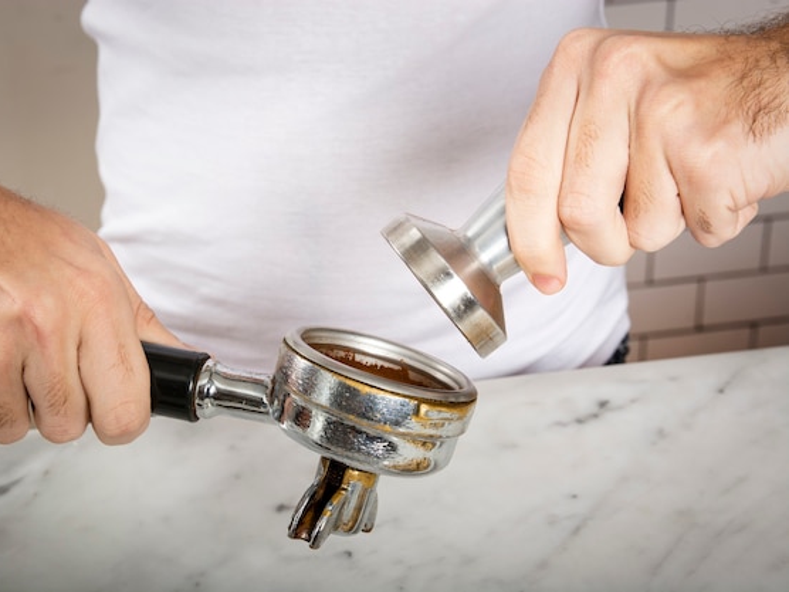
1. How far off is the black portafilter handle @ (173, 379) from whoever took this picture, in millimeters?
579
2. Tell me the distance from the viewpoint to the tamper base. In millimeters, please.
547
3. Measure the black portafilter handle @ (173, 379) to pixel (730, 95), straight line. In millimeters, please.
224
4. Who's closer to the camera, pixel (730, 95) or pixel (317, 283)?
pixel (730, 95)
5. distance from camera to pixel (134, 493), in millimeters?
625
